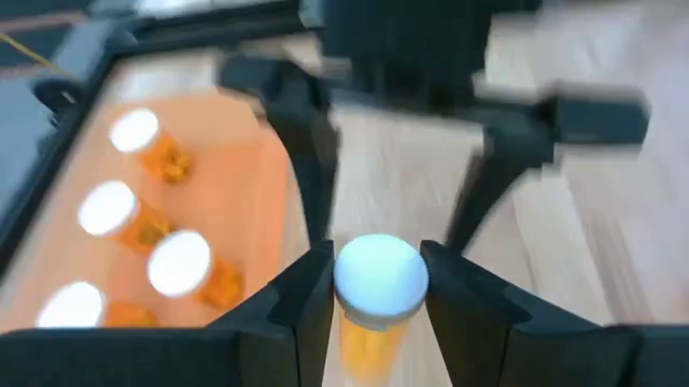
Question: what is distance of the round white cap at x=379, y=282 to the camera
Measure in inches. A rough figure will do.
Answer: I'd estimate 4 inches.

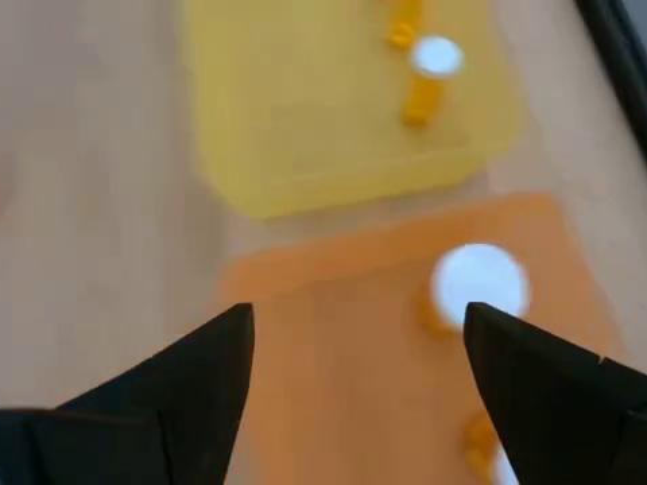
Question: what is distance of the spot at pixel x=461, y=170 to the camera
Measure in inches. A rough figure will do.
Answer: I'd estimate 11 inches.

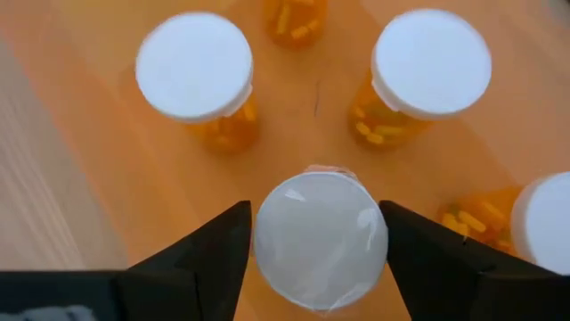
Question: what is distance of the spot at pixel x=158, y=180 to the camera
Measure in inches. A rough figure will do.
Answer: I'd estimate 7 inches.

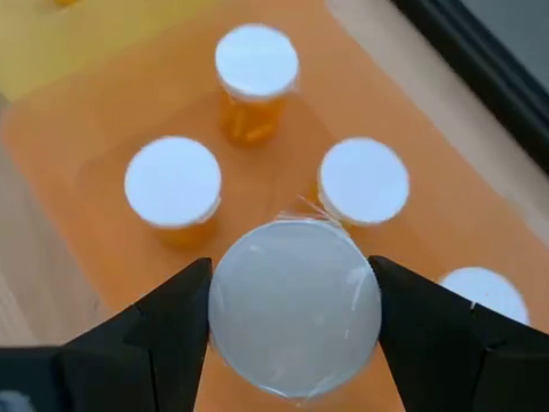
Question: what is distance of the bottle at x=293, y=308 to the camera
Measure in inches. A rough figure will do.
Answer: I'd estimate 4 inches.

